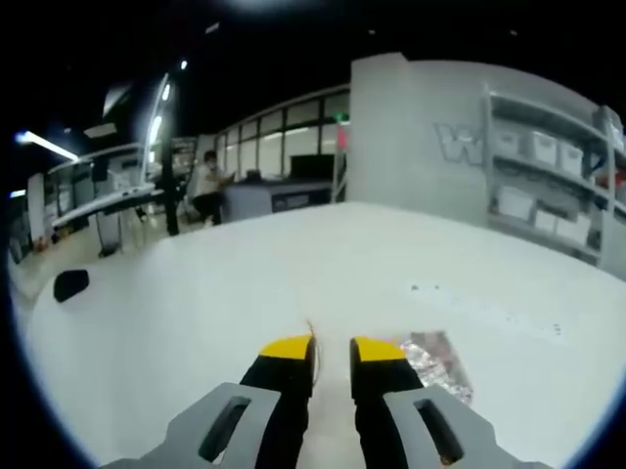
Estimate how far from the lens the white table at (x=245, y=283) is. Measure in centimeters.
25.6 centimeters
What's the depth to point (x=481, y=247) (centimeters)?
43.6 centimeters
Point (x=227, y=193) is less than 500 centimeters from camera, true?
yep
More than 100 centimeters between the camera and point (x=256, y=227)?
nope
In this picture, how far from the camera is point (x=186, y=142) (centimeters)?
346.2 centimeters
